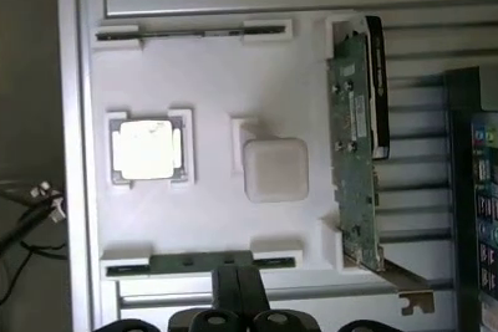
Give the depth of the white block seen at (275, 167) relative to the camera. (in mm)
226mm
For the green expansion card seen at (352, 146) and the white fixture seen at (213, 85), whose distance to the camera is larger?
the white fixture
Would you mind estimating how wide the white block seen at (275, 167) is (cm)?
2.9cm
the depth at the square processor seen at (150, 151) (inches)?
14.0in
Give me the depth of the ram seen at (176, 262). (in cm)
35.5cm
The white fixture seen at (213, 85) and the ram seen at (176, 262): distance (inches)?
5.2in
